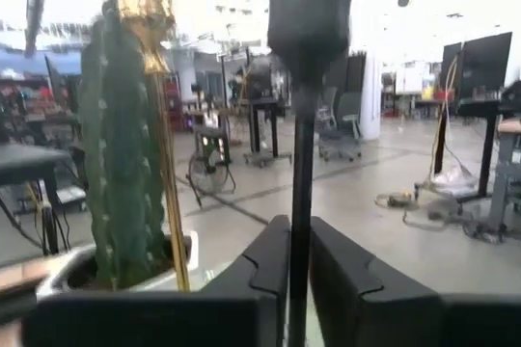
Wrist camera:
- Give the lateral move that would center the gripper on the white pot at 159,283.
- left 3.7 in
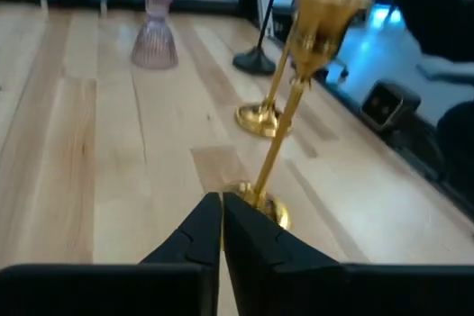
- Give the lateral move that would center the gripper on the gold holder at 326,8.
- right 1.7 in
